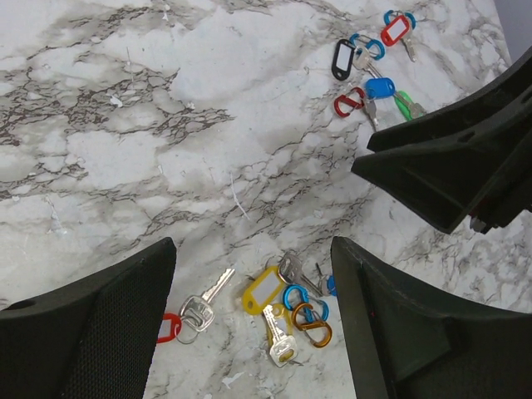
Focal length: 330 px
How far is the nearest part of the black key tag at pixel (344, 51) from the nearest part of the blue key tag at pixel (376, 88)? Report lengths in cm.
2 cm
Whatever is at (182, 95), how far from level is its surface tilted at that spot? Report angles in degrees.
0 deg
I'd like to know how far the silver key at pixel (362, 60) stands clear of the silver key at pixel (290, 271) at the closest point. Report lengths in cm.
23 cm
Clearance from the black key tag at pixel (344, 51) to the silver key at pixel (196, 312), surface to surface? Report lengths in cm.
23 cm
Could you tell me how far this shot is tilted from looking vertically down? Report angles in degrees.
30 deg
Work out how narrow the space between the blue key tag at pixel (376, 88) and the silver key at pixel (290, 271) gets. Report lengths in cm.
20 cm
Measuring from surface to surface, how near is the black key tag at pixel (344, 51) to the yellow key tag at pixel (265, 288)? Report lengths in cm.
21 cm
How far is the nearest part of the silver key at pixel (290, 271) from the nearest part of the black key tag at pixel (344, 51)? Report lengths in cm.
19 cm
